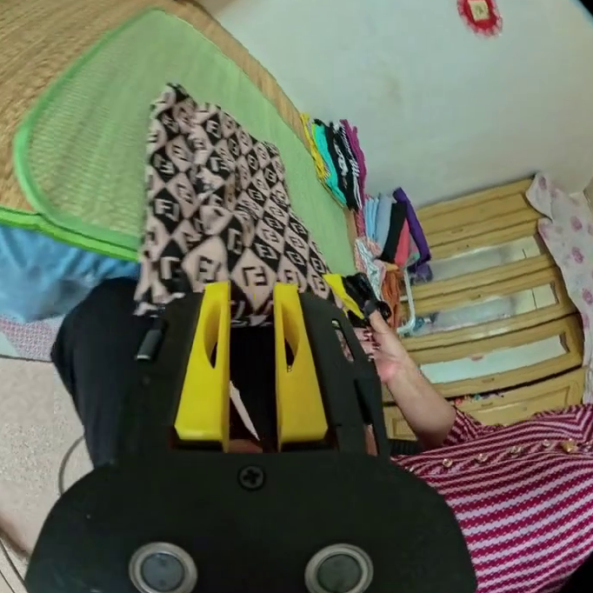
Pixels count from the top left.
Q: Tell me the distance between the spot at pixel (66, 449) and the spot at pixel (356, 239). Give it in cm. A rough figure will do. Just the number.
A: 163
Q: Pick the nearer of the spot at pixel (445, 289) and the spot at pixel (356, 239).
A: spot at pixel (356, 239)
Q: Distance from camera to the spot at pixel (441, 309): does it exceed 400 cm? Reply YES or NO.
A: NO
